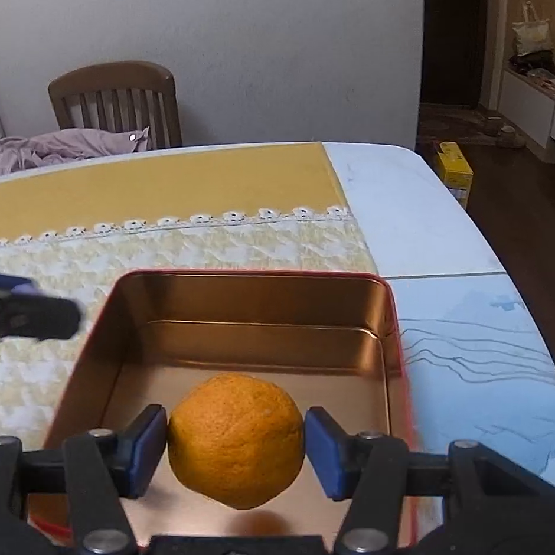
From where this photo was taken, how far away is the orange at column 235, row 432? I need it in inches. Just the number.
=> 5.0
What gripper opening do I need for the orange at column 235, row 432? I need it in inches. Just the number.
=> 1.8
